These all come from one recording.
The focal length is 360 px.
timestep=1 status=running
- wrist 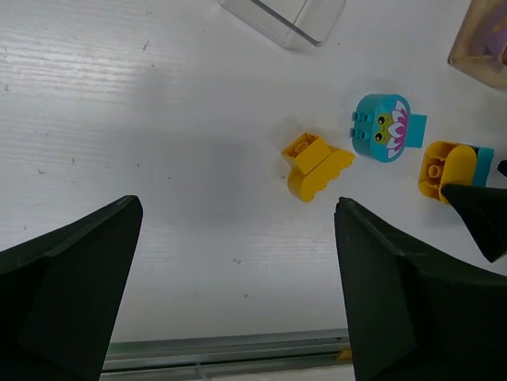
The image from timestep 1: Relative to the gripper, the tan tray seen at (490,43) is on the right.
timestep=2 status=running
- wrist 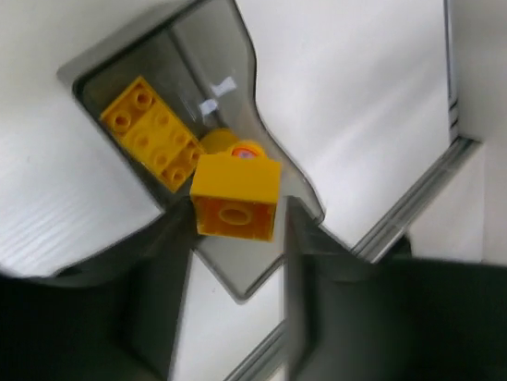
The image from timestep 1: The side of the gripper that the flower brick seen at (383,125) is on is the right.
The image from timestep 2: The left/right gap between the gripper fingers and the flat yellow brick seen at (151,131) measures 4.6 centimetres left.
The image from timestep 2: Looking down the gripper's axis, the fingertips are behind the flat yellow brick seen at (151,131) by 5.9 centimetres.
